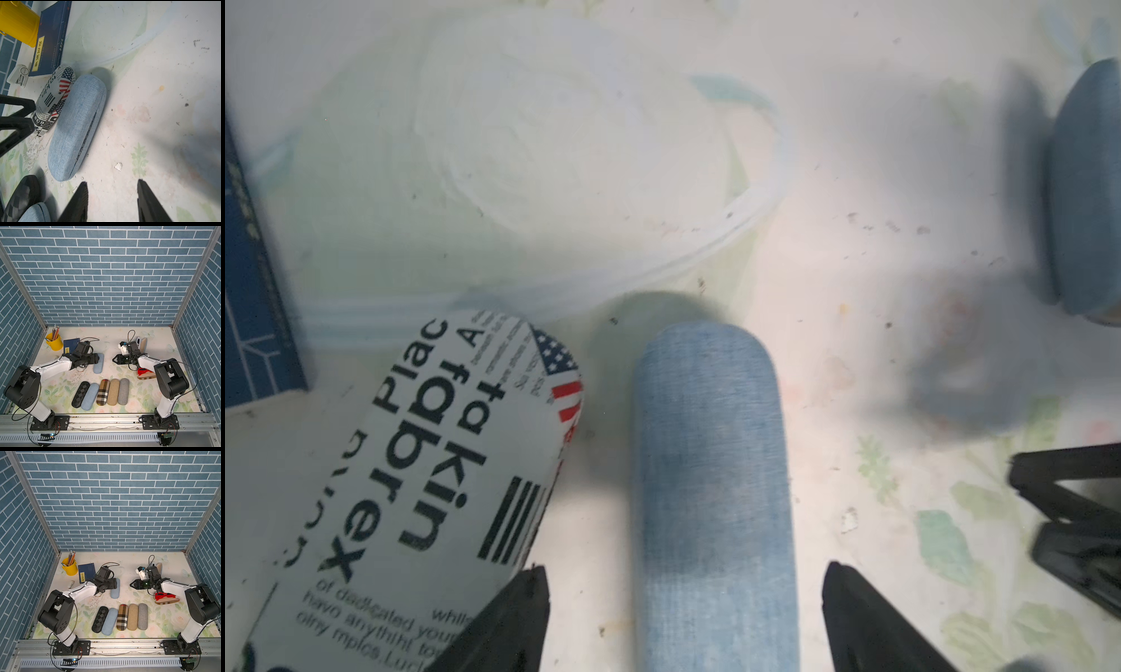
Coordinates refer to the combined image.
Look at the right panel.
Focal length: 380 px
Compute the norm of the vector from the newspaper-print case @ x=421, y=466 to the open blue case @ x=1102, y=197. ~37.2 centimetres
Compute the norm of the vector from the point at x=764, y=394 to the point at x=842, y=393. ~7.4 centimetres
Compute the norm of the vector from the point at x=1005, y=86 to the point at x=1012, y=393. ~22.4 centimetres
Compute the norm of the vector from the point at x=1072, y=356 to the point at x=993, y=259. ~9.2 centimetres
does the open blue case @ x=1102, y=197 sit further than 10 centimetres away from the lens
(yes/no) yes
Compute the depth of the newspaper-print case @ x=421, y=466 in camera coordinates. ~11.0 centimetres
